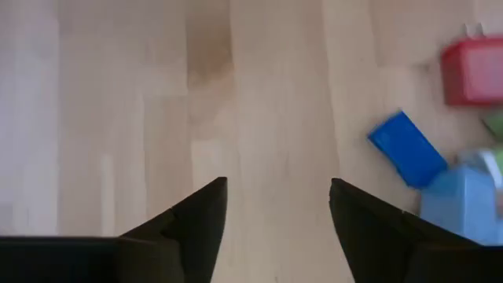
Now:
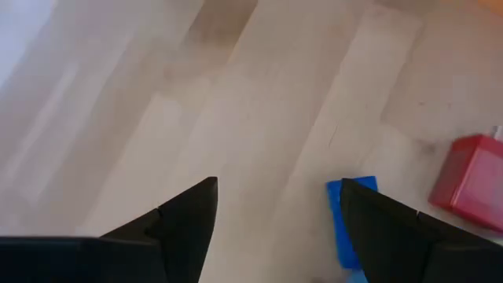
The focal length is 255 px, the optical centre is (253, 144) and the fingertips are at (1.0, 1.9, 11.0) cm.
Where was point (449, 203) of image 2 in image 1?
[464, 99]
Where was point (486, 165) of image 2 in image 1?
[476, 59]
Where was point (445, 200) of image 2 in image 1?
[460, 98]
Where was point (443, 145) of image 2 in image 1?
[434, 60]
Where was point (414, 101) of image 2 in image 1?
[391, 39]
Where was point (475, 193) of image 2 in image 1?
[478, 85]
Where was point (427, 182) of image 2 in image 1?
[438, 92]
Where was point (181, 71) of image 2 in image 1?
[201, 114]
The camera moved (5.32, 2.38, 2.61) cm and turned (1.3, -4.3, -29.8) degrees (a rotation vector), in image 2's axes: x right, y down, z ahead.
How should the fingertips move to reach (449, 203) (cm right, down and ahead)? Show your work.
Match in image 1: (464, 99)
Lens distortion: small
With the camera's turn undone = (464, 99) rotated by (-1.3, 4.3, 29.8) degrees = (491, 225)
Parallax in x = 491 − 449 = 42 px
Pixels from centre = 491 − 253 = 238 px
Depth = (focal length × move right − pixels from centre × move ahead) / parallax = (255 × 5.32 − 238 × 2.61) / 42 = (1356.6 − 621.18) / 42 = 735.42 / 42 = 17.5 cm
Right of the camera ≈ 13.6 cm
Down from the camera ≈ 4.2 cm
Offset = (right, down, depth) − fingertips = (13.6, 4.2, 17.5) − (1.0, 1.9, 11.0) = (12.6, 2.3, 6.5) cm
If I closed now, would that point be between the fingertips? no
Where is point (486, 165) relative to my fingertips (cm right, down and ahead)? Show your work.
Match in image 1: (476, 59)
Lens distortion: small
With the camera's turn undone = (476, 59) rotated by (-1.3, 4.3, 29.8) degrees = (524, 195)
Parallax in x = 524 − 486 = 38 px
Pixels from centre = 524 − 253 = 271 px
Depth = (focal length × move right − pixels from centre × move ahead) / parallax = (255 × 5.32 − 271 × 2.61) / 38 = (1356.6 − 707.31) / 38 = 649.29 / 38 = 17.1 cm
Right of the camera ≈ 15.8 cm
Down from the camera ≈ 1.5 cm
Offset = (right, down, depth) − fingertips = (15.8, 1.5, 17.1) − (1.0, 1.9, 11.0) = (14.8, -0.4, 6.1) cm
If I closed now, would that point be between the fingertips? no
